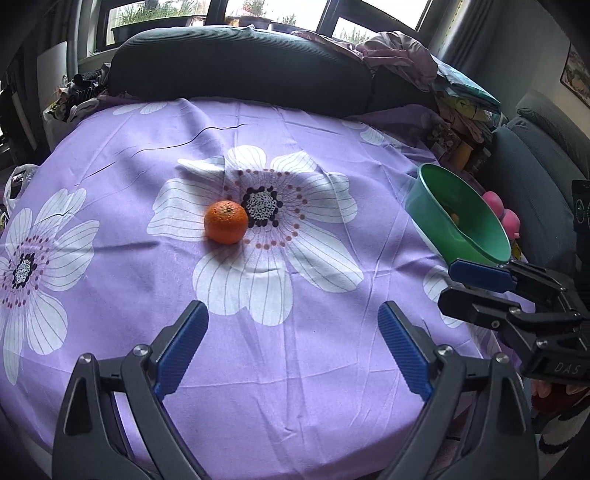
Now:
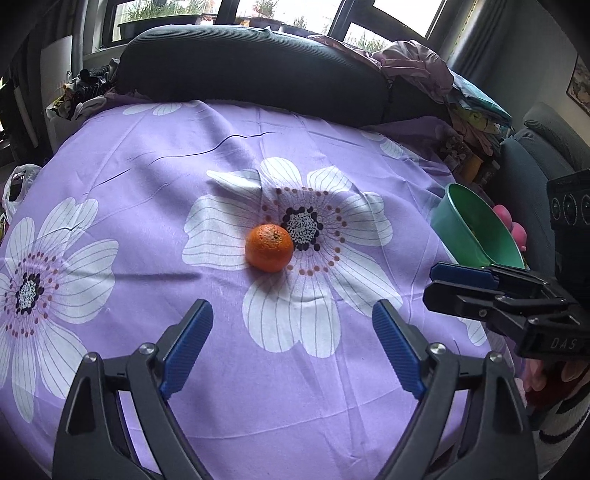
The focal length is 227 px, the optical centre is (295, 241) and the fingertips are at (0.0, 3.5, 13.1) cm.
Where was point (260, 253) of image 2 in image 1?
[213, 225]
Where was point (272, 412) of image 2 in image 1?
[206, 370]
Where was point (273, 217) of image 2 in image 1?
[234, 196]
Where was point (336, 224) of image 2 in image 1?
[296, 202]
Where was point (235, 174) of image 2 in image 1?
[205, 161]
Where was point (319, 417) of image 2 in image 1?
[255, 382]
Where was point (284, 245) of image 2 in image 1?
[236, 218]
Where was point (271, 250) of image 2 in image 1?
[223, 222]
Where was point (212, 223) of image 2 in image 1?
[176, 202]
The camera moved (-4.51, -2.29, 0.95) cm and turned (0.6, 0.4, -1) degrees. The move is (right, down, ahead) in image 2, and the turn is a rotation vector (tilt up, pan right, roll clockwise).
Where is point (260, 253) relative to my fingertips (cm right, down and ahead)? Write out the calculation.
In image 1: (213, 225)
Lens distortion: too large to triangulate
Depth by eye ~ 18.1 cm
Right of the camera = (x - centre x) * depth / focal length = (260 - 295) * 18.1 / 227 = -2.8 cm
Down from the camera = (y - centre y) * depth / focal length = (253 - 241) * 18.1 / 227 = 1.0 cm
Offset = (right, down, depth) - fingertips = (-2.8, 1.0, 18.1) - (0.0, 3.5, 13.1) = (-2.8, -2.5, 5.0) cm
Would the fingertips close on that exact spot? no
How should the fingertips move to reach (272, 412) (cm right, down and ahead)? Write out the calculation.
In image 1: (206, 370)
Lens distortion: too large to triangulate
Depth by eye ~ 11.2 cm
Right of the camera ~ -1.5 cm
Down from the camera ~ 10.7 cm
Offset = (right, down, depth) - fingertips = (-1.5, 10.7, 11.2) - (0.0, 3.5, 13.1) = (-1.5, 7.2, -1.9) cm
Would the fingertips close on that exact spot? no
